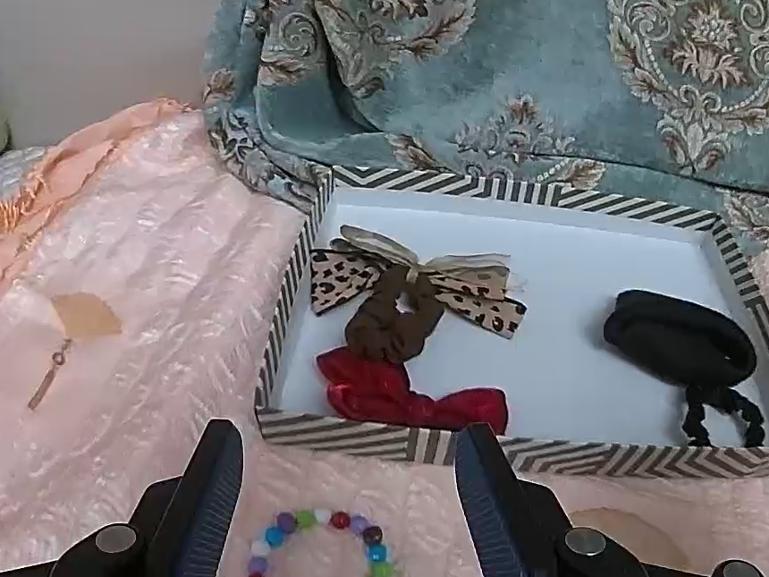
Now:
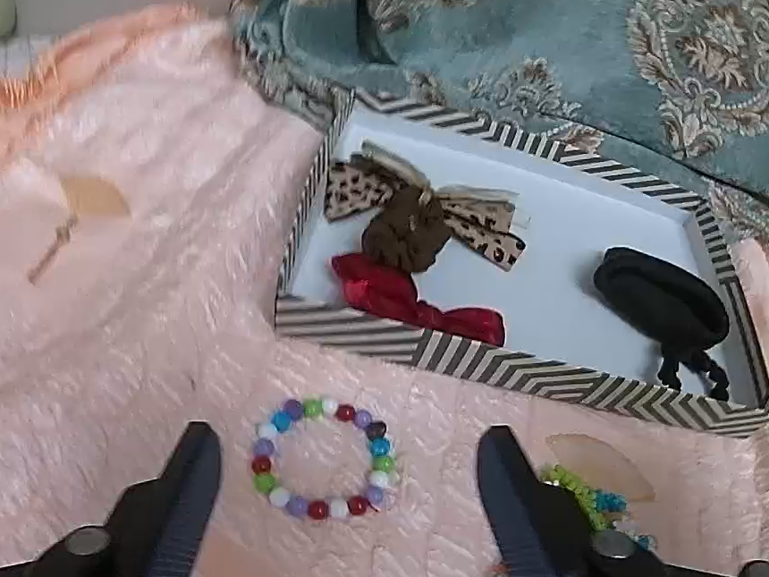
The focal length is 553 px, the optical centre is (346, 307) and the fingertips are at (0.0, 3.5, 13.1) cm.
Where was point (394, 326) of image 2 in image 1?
[381, 429]
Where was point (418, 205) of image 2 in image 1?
[407, 283]
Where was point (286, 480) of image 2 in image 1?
out of view
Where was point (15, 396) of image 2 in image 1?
[15, 530]
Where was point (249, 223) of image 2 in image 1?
[233, 329]
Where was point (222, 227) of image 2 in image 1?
[205, 338]
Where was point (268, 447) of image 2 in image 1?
[262, 564]
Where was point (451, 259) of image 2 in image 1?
[445, 338]
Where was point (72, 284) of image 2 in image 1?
[69, 410]
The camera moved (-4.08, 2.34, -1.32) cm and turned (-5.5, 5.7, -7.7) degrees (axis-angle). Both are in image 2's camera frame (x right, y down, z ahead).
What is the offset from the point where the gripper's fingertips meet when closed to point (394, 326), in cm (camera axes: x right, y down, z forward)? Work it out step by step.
Match in image 1: (381, 429)
Lens distortion: small
With the camera's turn undone = (381, 429) rotated by (5.5, -5.7, 7.7) degrees = (313, 374)
Disparity in x = 313 − 394 = -81 px
Pixels from centre = 313 − 346 = -33 px
Depth = (focal length × move right − pixels from centre × move ahead) / disparity = (553 × (-4.08) − (-33) × (-1.32)) / (-81) = (-2256.24 − 43.56) / (-81) = -2299.8 / (-81) = 28.4 cm
Right of the camera = (x − centre x) × depth / focal length = (394 − 346) × 28.4 / 553 = 2.5 cm
Down from the camera = (y − centre y) × depth / focal length = (326 − 307) × 28.4 / 553 = 1.0 cm
From the fingertips = (right, down, depth) − fingertips = (2.5, 1.0, 28.4) − (0.0, 3.5, 13.1) = (2.5, -2.5, 15.3) cm
Is that point where the fingertips would close? no
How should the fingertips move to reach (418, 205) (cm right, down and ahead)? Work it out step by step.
Match in image 1: (407, 283)
Lens distortion: small
With the camera's turn undone = (407, 283) rotated by (5.5, -5.7, 7.7) degrees = (358, 235)
Disparity in x = 358 − 418 = -60 px
Pixels from centre = 358 − 346 = 12 px
Depth = (focal length × move right − pixels from centre × move ahead) / disparity = (553 × (-4.08) − 12 × (-1.32)) / (-60) = (-2256.24 − (-15.84)) / (-60) = -2240.4 / (-60) = 37.3 cm
Right of the camera ≈ 5.0 cm
Down from the camera ≈ -7.0 cm
From the fingertips = (right, down, depth) − fingertips = (5.0, -7.0, 37.3) − (0.0, 3.5, 13.1) = (5.0, -10.5, 24.2) cm
Is that point where the fingertips would close? no
